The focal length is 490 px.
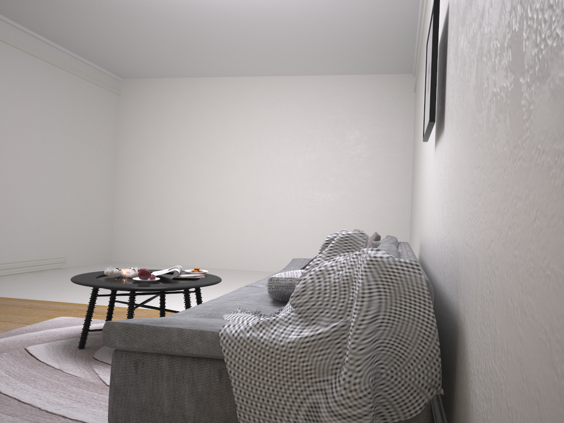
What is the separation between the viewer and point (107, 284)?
282 centimetres

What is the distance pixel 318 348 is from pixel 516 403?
0.78 metres

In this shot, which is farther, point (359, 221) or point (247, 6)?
point (359, 221)

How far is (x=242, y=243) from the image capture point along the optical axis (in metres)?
8.08

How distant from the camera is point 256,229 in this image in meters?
8.04

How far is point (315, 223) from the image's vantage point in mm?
7849

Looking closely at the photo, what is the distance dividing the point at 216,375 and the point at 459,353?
77 centimetres

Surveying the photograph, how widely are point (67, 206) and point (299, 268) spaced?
4.74m

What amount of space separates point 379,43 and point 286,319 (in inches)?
217

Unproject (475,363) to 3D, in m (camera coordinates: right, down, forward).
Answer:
(0.41, 0.36, 1.16)

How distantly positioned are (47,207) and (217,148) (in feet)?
8.94

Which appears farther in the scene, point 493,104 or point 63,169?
point 63,169

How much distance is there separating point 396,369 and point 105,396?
4.82 feet

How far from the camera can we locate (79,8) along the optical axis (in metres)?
5.66

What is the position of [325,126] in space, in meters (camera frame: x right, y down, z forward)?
(0.39, -1.37, 7.85)

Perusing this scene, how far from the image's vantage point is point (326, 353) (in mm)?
1477

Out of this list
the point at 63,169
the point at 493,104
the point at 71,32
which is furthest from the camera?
the point at 63,169

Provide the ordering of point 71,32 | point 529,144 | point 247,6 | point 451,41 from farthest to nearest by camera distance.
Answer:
1. point 71,32
2. point 247,6
3. point 451,41
4. point 529,144

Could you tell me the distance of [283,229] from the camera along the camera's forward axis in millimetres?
7950

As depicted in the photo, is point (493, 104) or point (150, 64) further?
point (150, 64)

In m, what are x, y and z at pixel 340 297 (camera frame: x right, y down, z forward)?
(0.12, 0.27, 1.55)

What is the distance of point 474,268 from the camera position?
1232 millimetres

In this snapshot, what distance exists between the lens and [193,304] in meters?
4.76
